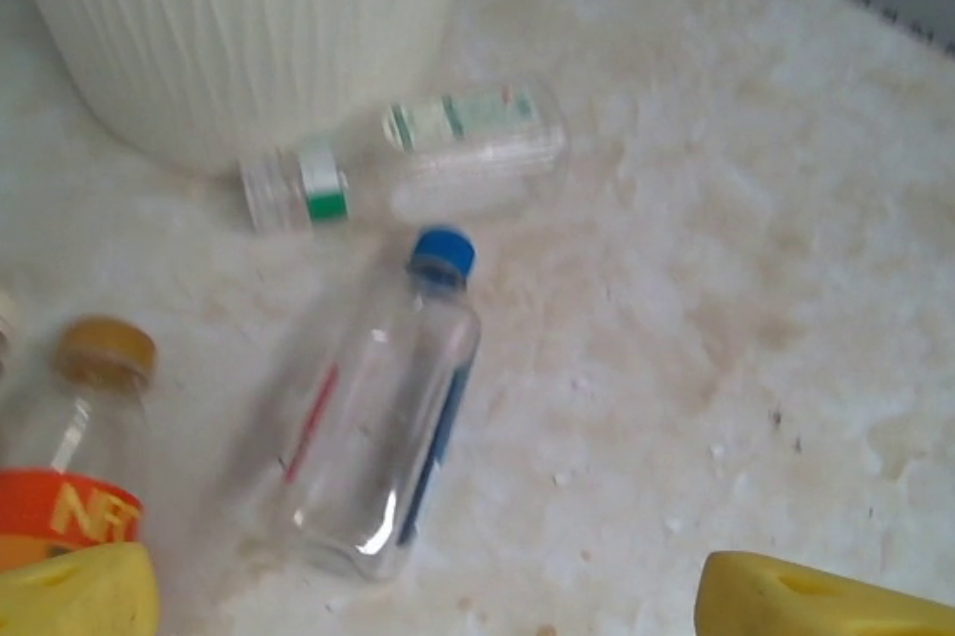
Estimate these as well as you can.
Q: Starting at the camera, which would the arm touch after the shorter straight move, the orange-labelled bottle located at (63,490) or the white-capped bottle located at (466,152)?
A: the orange-labelled bottle
Q: Were the wrist camera rolled upside down about its lens axis, would the orange-labelled bottle located at (63,490) show up to the left or right of the blue-capped bottle located at (361,460)?
A: right
Q: If a line-scan sensor read this frame column by column starting from the right edge, which would it capture first, the orange-labelled bottle located at (63,490) or the white-capped bottle located at (466,152)?
A: the white-capped bottle
Q: Going from the bottom of the image toward the top, which do you get to later: the blue-capped bottle located at (361,460) or the white-capped bottle located at (466,152)?
A: the white-capped bottle
